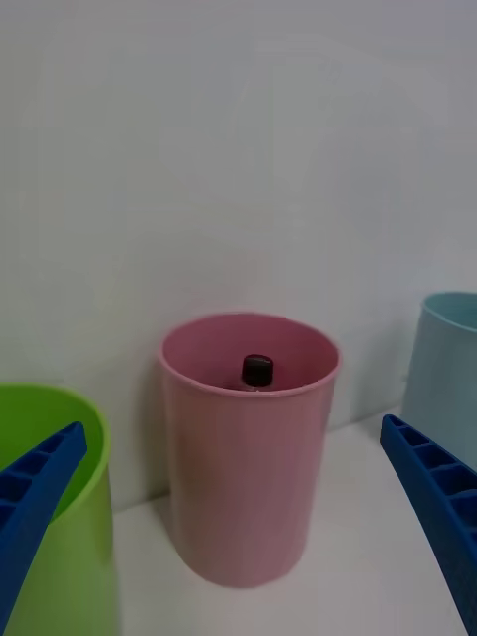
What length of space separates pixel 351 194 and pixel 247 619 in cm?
45.2

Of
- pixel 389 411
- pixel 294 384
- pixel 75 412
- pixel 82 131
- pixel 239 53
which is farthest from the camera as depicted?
pixel 389 411

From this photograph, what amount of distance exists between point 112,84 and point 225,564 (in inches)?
17.06

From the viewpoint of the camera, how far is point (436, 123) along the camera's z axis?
1.602 feet

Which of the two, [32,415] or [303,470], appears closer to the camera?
[32,415]

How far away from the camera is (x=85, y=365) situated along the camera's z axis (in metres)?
0.380

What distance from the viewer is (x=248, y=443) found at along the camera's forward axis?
0.306 m

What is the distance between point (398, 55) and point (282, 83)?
15.7 cm

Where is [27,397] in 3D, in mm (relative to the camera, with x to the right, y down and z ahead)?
(-160, 60, 296)

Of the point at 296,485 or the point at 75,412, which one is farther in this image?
the point at 296,485

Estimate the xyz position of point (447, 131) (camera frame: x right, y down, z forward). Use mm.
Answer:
(273, -244, 502)

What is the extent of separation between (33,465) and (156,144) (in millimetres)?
299

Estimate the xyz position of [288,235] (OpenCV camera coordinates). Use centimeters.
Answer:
(5.8, -9.6, 44.3)

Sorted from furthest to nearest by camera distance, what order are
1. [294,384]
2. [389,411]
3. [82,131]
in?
[389,411] → [294,384] → [82,131]

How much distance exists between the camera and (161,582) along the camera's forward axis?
0.371 metres

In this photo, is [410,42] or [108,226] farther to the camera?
[410,42]

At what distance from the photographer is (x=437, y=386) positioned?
461mm

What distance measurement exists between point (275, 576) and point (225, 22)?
51.6cm

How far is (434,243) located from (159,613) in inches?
22.03

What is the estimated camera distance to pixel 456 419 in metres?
0.454

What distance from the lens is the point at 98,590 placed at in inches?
8.88

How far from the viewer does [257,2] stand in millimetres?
350

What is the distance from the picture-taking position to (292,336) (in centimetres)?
41.9
